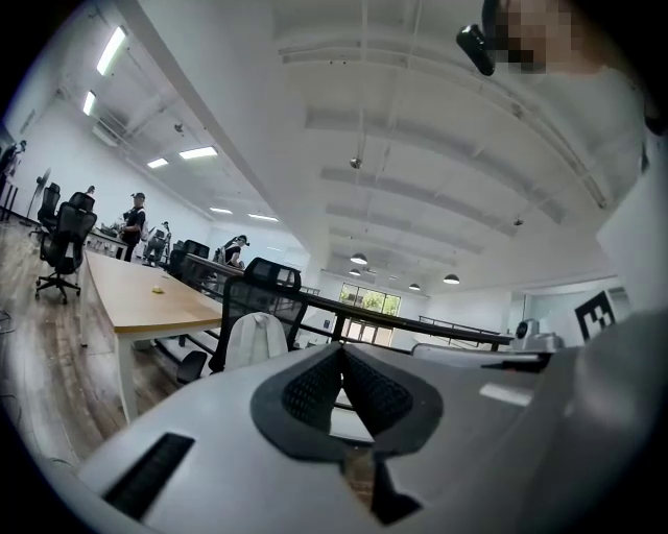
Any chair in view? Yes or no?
yes
